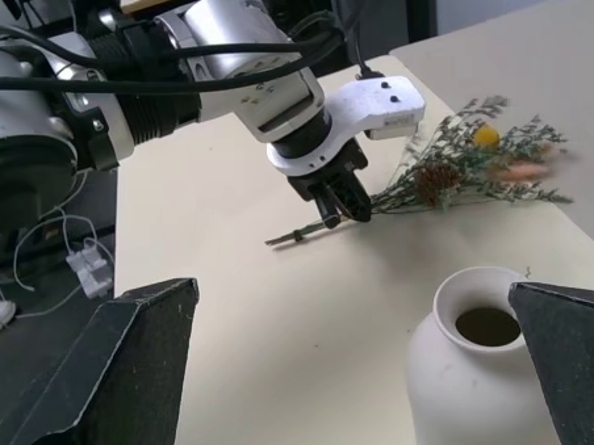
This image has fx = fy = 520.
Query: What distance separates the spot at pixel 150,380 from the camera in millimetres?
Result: 75
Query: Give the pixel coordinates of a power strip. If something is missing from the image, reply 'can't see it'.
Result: 87,267
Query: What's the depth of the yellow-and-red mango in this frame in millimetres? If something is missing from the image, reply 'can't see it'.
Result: can't see it
